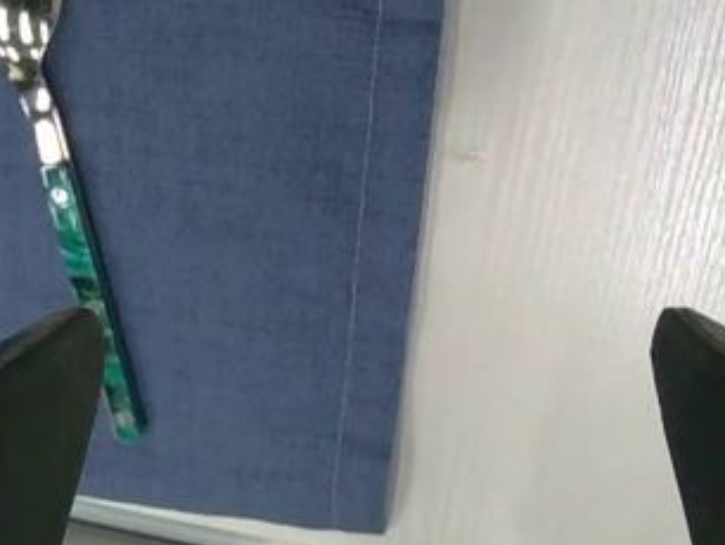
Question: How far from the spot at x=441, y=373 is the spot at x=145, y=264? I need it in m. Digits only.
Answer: 0.116

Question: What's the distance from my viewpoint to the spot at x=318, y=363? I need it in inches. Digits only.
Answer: 13.7

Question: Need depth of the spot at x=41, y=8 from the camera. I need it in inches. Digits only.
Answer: 12.3

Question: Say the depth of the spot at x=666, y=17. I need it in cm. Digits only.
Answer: 28.3

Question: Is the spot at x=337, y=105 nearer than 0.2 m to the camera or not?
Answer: no

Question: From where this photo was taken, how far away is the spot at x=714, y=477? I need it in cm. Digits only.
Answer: 12.3

